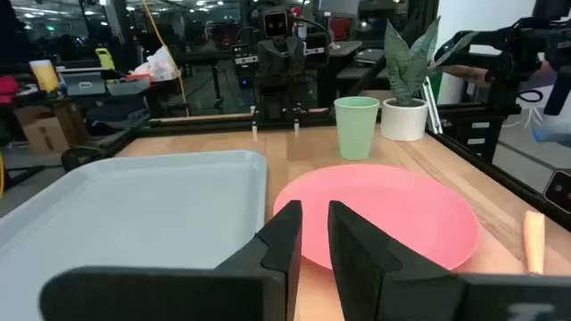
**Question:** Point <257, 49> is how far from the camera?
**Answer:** It's about 55.3 cm away.

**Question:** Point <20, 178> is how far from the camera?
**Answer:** It's about 223.7 cm away.

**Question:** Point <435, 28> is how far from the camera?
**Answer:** It's about 57.4 cm away.

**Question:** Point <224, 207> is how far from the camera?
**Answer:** It's about 42.9 cm away.

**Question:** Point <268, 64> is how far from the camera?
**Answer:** It's about 55.2 cm away.

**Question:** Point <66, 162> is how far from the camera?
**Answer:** It's about 56.1 cm away.

